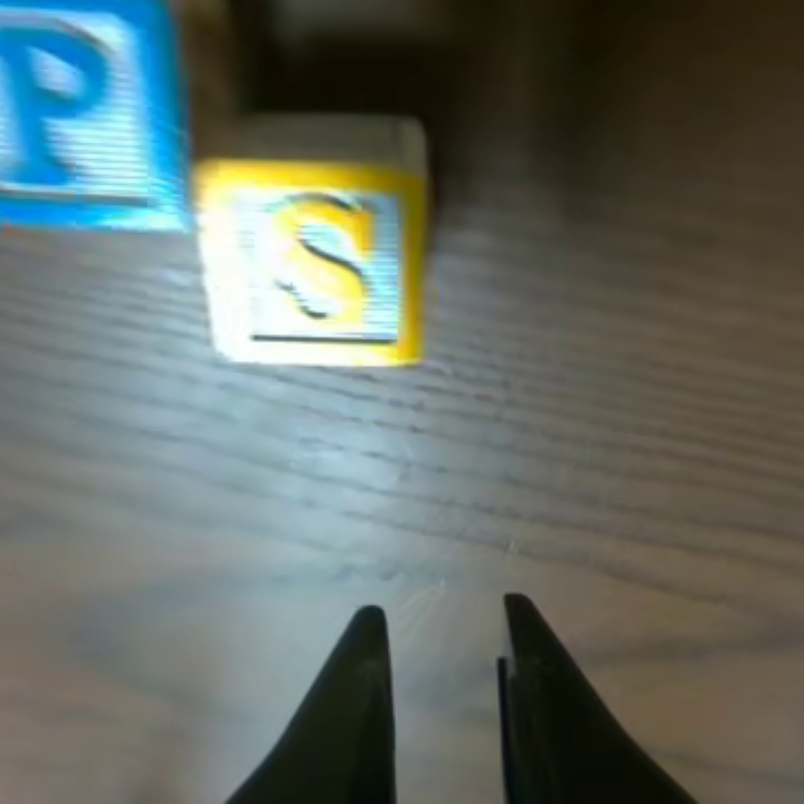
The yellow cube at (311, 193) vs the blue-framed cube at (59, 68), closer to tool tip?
yellow cube

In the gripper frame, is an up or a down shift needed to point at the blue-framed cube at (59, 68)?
up

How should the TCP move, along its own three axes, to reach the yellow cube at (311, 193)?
1.5 cm left; 5.6 cm up; 2.5 cm forward

